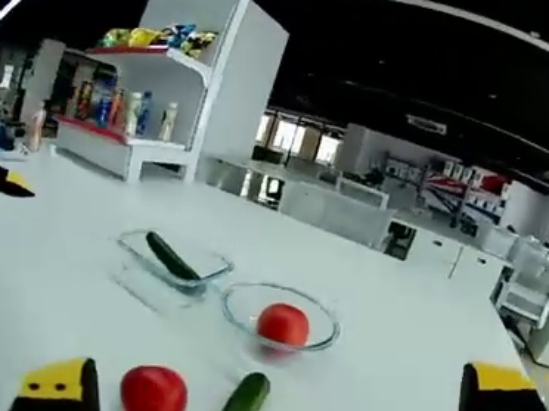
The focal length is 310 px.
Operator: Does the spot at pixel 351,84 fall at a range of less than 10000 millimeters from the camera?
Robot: Yes
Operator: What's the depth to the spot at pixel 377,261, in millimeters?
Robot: Depth: 999 millimeters.
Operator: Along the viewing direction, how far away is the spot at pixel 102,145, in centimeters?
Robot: It's 113.5 centimeters away.
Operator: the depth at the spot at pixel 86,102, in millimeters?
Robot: About 1287 millimeters.
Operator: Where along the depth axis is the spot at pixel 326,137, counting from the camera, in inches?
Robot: It's about 259.5 inches away.
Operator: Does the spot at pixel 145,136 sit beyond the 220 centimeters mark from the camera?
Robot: No
